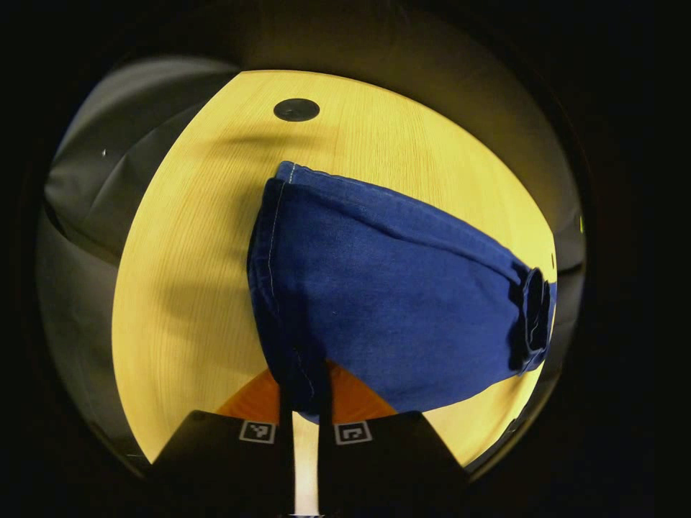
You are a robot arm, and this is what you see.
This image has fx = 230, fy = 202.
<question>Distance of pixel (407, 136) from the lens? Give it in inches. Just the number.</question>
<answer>9.9</answer>
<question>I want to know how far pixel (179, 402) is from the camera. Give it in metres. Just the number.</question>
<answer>0.124</answer>
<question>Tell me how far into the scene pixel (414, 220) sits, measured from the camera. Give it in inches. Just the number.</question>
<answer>8.3</answer>
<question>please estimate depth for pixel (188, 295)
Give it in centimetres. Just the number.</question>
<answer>15.4</answer>
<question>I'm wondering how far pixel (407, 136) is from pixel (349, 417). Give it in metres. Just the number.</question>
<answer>0.320</answer>
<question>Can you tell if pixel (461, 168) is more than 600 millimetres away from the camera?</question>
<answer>No.</answer>
